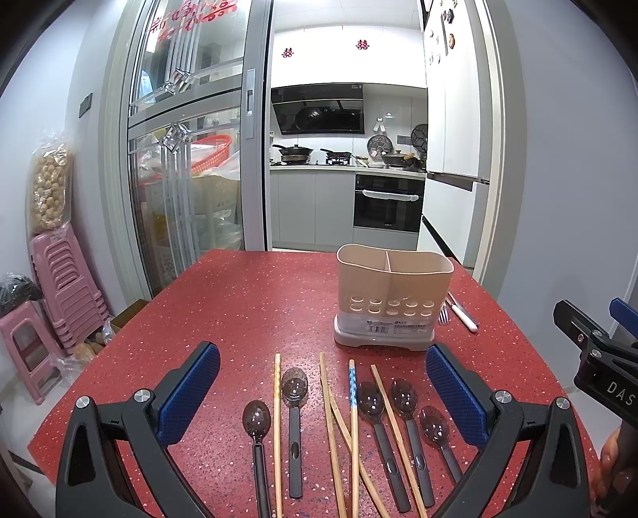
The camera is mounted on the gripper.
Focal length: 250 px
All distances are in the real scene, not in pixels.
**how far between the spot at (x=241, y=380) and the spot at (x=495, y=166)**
approx 72.2 centimetres

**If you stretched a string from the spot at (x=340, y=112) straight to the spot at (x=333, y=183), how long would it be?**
About 86.3 centimetres apart.

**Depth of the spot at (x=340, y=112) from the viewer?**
Roughly 213.0 centimetres.

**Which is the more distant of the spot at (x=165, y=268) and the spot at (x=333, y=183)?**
The spot at (x=333, y=183), by depth.

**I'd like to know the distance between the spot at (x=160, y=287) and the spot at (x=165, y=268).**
Around 14.8 centimetres.

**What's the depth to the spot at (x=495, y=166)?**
It's roughly 46.8 centimetres from the lens.

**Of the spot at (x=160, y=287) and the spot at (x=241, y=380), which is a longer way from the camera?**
It would be the spot at (x=160, y=287).

